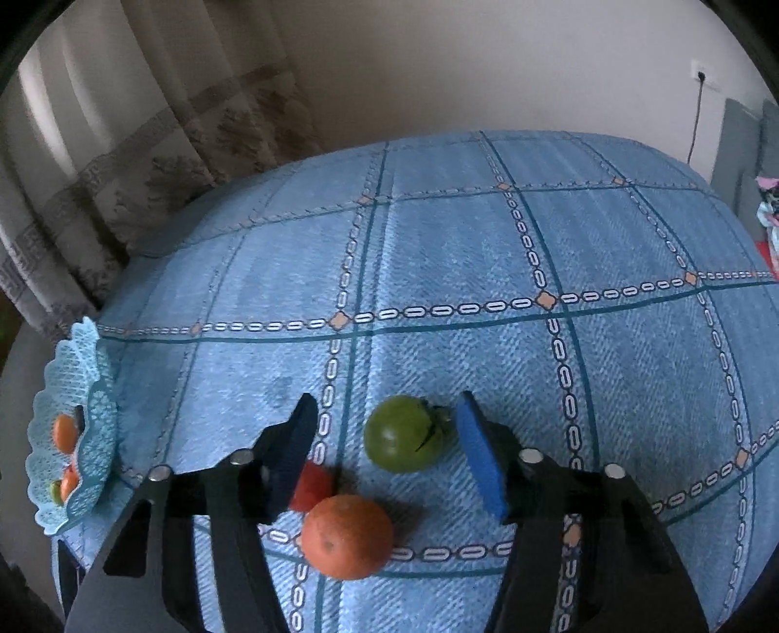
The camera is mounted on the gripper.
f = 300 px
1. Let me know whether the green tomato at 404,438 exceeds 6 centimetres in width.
No
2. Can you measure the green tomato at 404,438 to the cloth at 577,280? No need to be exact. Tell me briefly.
Somewhere around 14 centimetres.
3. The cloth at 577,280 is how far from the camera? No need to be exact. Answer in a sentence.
The depth is 16 centimetres.
